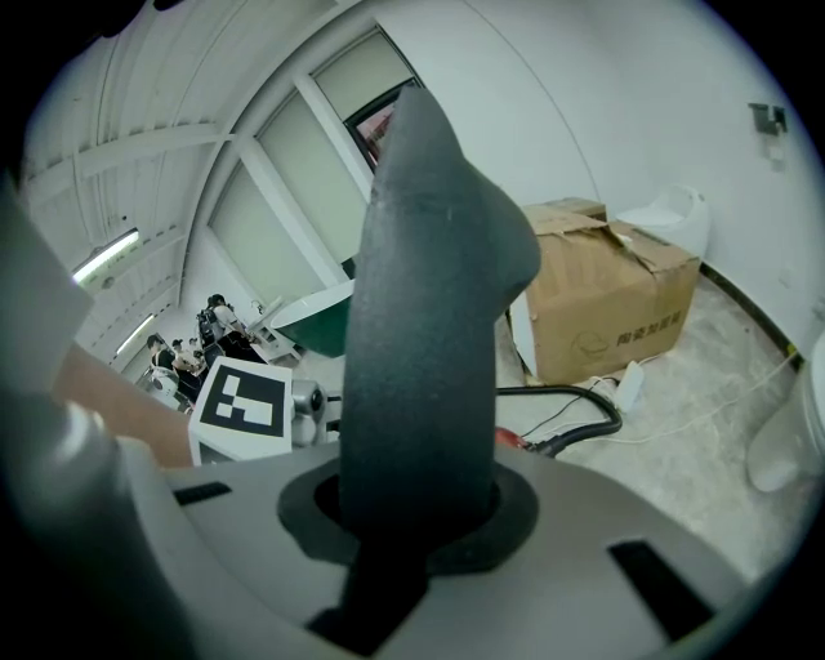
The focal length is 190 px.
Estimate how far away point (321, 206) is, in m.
1.660
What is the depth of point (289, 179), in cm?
149.8
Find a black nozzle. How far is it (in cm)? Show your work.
Location: (428, 311)
Opposite edges: (351, 302), (492, 332)
Size in the image = √((492 − 351)² + (332 − 302)²) = 144 px
Actual size ≈ 4.1 cm
Depth = focal length × actual size ÷ size in the image = 190 × 4.1 ÷ 144 = 5.4 cm
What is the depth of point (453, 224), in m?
0.055
